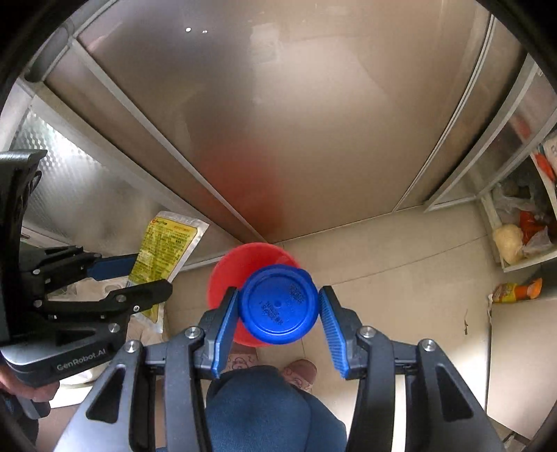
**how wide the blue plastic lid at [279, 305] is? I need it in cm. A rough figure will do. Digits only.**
4

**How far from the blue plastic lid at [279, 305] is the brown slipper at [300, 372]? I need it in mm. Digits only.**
521

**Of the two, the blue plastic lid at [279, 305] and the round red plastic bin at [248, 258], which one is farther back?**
round red plastic bin

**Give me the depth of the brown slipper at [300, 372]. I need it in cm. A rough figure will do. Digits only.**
49

